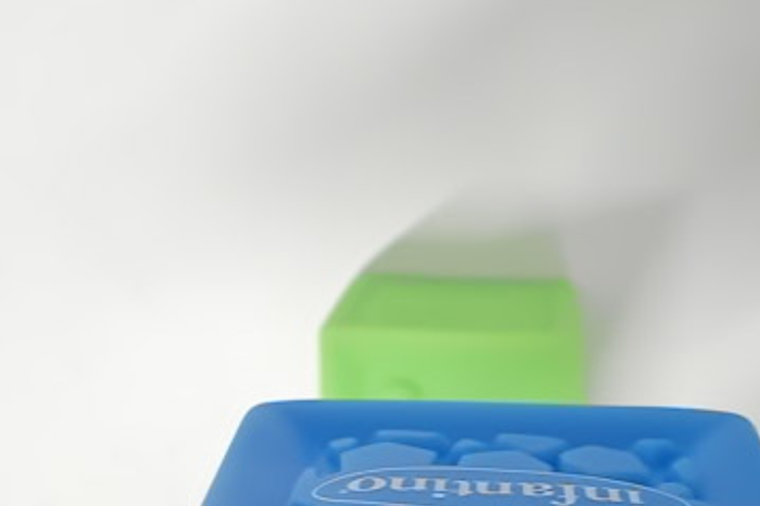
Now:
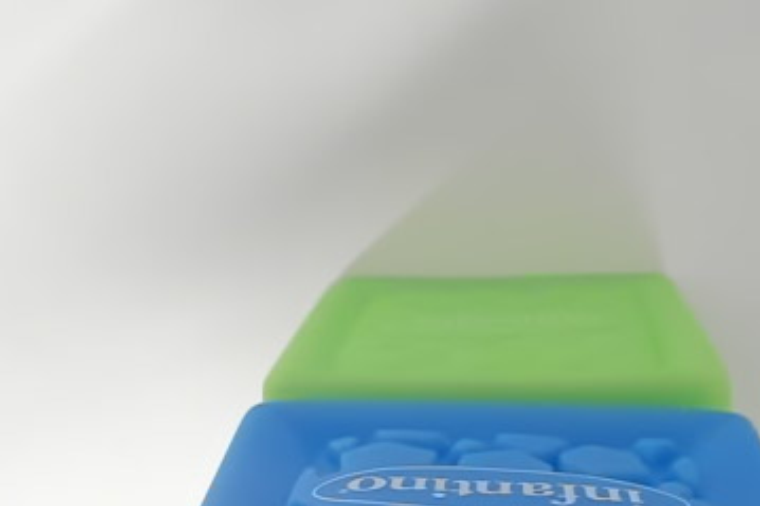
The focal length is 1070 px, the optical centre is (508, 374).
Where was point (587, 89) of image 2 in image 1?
[522, 160]
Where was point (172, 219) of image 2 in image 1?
[254, 229]
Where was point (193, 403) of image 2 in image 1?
[260, 350]
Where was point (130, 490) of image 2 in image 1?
[214, 406]
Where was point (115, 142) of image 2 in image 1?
[221, 180]
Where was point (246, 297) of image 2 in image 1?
[298, 282]
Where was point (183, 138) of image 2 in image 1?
[264, 179]
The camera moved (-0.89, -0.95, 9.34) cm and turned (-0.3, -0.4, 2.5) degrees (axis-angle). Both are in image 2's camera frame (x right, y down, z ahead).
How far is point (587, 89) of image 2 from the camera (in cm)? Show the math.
In image 1: (522, 160)
Lens distortion: small
With the camera's turn undone = (522, 160) rotated by (0.3, 0.4, -2.5) degrees = (520, 154)
Parallax in x = 520 - 587 = -67 px
Pixels from centre = 520 - 508 = 12 px
Depth = (focal length * move right - pixels from centre * move ahead) / parallax = (1070 * (-0.89) - 12 * 9.34) / (-67) = (-952.3 - 112.08) / (-67) = -1064.38 / (-67) = 15.9 cm
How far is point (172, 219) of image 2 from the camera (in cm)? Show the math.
In image 1: (254, 229)
Lens distortion: small
With the camera's turn undone = (254, 229) rotated by (0.3, 0.4, -2.5) degrees = (256, 235)
Parallax in x = 256 - 172 = 84 px
Pixels from centre = 256 - 508 = -252 px
Depth = (focal length * move right - pixels from centre * move ahead) / parallax = (1070 * (-0.89) - (-252) * 9.34) / 84 = (-952.3 - (-2353.68)) / 84 = 1401.38 / 84 = 16.7 cm
